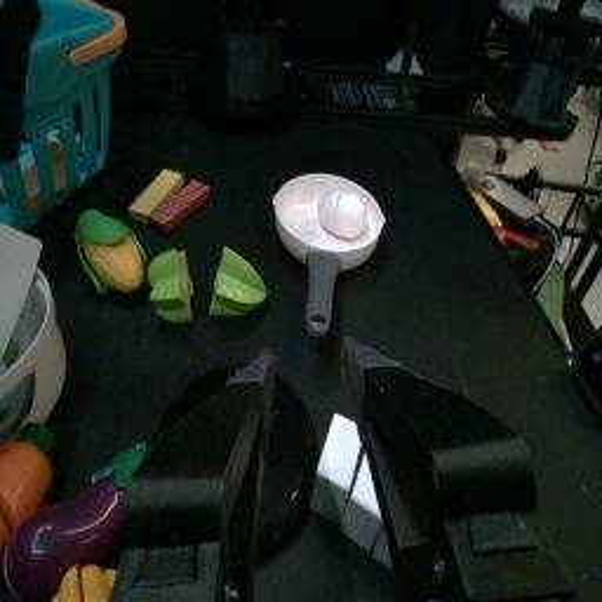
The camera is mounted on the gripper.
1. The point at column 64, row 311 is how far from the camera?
325 mm
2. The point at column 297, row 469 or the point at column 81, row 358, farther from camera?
the point at column 81, row 358
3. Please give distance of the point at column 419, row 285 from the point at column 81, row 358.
321 mm
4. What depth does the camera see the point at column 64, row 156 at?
383 mm
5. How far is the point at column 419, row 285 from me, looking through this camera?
388 mm
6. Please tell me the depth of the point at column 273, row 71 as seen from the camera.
573 mm
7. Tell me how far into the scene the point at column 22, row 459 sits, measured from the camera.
214 mm
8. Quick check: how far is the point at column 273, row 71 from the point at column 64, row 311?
408 mm
